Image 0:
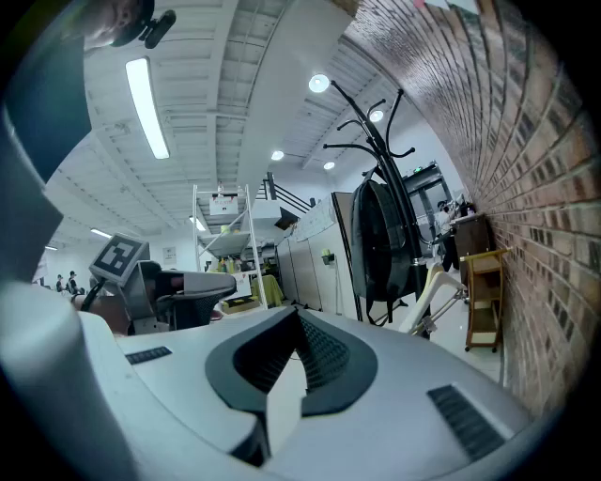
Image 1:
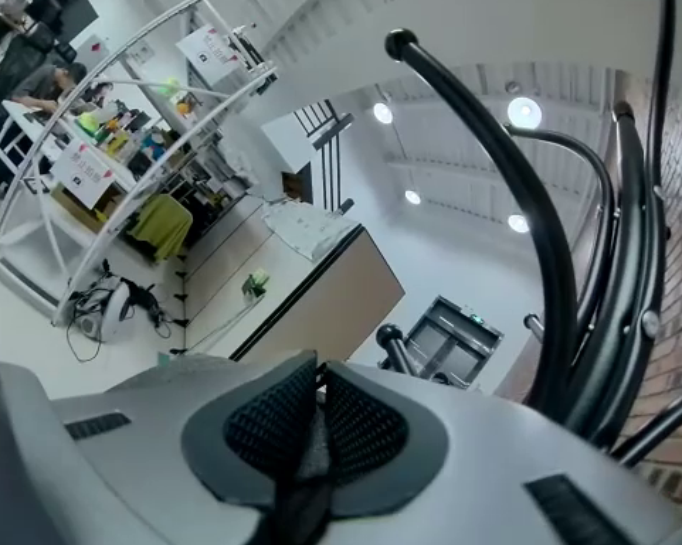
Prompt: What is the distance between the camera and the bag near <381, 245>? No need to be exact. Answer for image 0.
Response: Close to 43 centimetres.

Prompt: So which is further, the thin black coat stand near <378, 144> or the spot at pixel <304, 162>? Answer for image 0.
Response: The spot at pixel <304, 162> is further away.

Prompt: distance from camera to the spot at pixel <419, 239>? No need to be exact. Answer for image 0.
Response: That's 36 centimetres.

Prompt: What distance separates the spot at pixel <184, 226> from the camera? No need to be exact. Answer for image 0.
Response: Roughly 382 centimetres.

